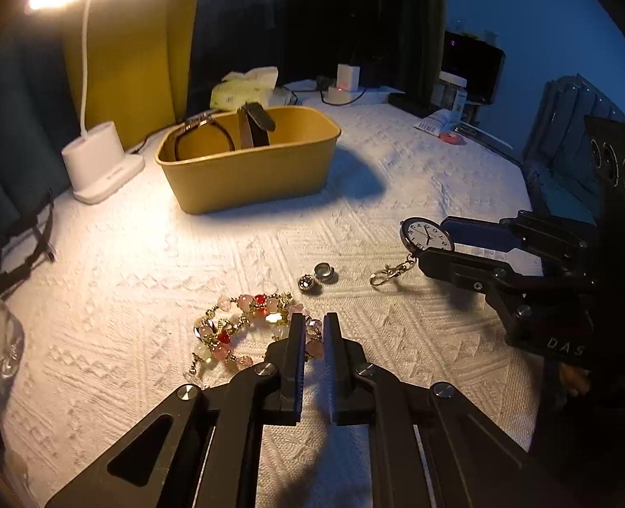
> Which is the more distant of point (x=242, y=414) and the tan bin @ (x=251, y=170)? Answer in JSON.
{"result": "tan bin @ (x=251, y=170)"}
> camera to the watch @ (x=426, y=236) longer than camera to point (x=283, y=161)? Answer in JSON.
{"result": false}
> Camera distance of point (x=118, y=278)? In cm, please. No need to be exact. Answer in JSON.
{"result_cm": 15}
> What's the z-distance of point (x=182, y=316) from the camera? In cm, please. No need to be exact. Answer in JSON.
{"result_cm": 14}
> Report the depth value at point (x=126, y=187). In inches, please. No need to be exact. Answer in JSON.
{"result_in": 9}
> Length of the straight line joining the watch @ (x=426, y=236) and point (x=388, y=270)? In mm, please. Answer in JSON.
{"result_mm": 36}
